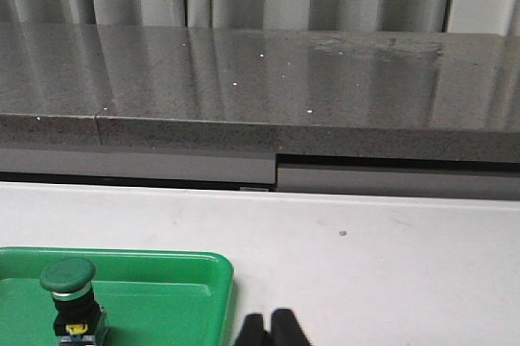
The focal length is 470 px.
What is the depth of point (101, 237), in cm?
53.0
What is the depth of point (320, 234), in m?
0.538
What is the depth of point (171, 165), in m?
0.622
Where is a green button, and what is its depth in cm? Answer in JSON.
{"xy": [67, 275], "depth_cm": 35.2}
